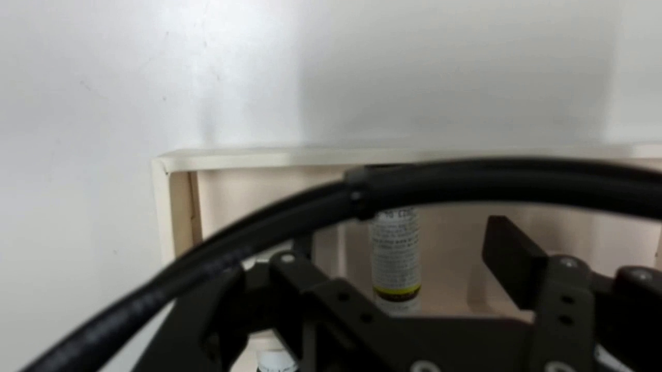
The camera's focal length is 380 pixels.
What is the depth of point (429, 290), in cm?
19.8
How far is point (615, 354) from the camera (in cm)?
11.4
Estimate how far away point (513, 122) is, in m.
0.182
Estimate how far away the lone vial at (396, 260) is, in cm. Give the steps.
Real size: about 2.3 cm
Edges: (371, 262), (420, 259)
Apparent size = sqrt((420 - 371)^2 + (262 - 259)^2) = 49 px
Distance from the camera = focal length * real size / apparent size = 380 * 2.3 / 49 = 17.8 cm
